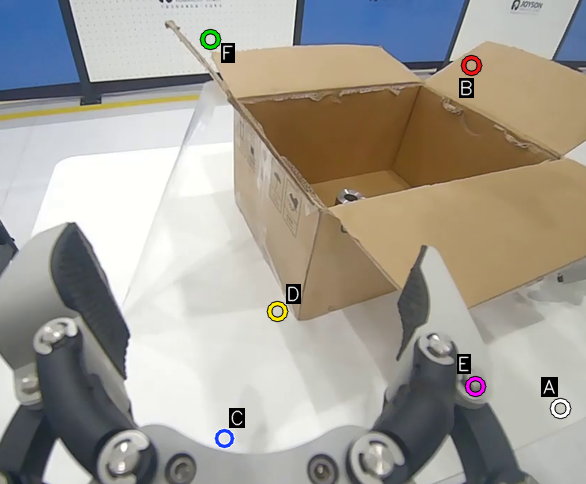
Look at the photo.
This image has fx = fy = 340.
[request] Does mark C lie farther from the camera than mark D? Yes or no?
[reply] no
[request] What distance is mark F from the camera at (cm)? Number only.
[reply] 220.2
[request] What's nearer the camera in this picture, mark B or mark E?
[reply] mark E
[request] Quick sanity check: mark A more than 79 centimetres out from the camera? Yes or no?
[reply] no
